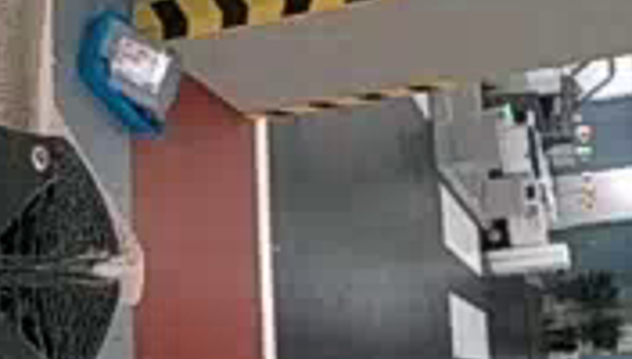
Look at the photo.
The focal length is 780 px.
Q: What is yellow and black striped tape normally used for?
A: It is normally used to warn people about a hazard or mark an edge they should watch out for.
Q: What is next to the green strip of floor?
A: The strip is red, not green; a white line runs beside it.
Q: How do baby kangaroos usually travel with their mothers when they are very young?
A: They ride in their mother's pouch.
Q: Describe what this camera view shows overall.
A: The view looks sideways across what seems to be a workshop or industrial space, with coloured floor areas and grey equipment. A pale surface has hazard-striped edges, and a blue and grey object sits near one corner. A black textured part, probably the gripper, shows at the left edge.
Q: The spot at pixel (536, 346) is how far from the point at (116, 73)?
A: approx. 11.07 meters
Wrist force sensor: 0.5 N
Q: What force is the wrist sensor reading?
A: The wrist force sensor reads 0.5 N.
